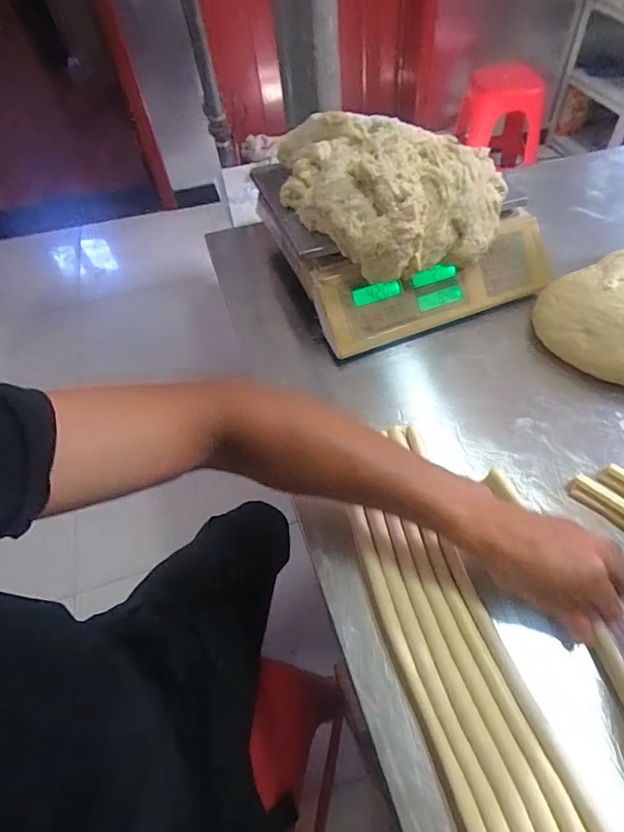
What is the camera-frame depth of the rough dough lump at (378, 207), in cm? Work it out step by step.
Edges: (279, 193), (507, 193)
Physical size across the line of sight ~ 29.7 cm
Apparent size = 507 - 279 = 228 px
Focal length ~ 470 px
Distance from the camera = focal length * physical size / apparent size = 470 * 29.7 / 228 = 61.2 cm
